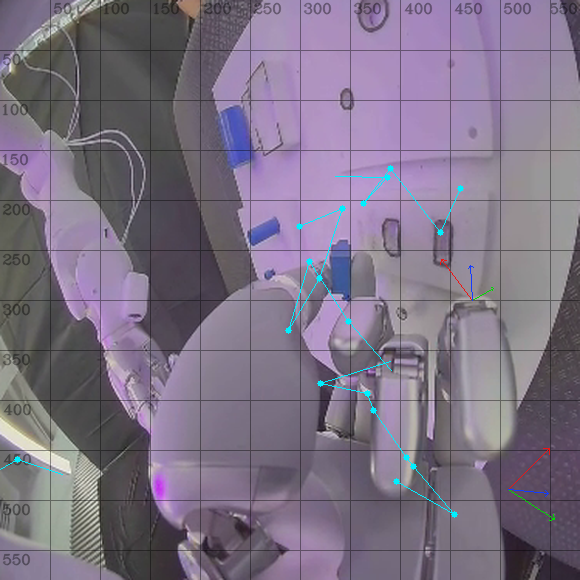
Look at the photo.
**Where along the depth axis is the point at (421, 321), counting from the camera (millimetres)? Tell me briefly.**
Roughly 143 mm.

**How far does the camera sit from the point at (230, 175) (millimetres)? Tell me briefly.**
Around 337 mm.

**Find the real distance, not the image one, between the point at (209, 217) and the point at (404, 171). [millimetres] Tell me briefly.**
Straight line: 524 mm.

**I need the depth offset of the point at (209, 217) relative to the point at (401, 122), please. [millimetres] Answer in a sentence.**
The point at (209, 217) is 443 mm farther back.

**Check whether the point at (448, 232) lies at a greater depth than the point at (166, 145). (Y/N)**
N

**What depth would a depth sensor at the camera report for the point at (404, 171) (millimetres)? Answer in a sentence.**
The point at (404, 171) sits about 112 mm away.

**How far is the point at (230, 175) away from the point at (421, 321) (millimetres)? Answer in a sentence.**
The distance is about 332 mm.

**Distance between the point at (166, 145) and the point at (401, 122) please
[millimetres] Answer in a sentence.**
My estimate is 1041 mm.

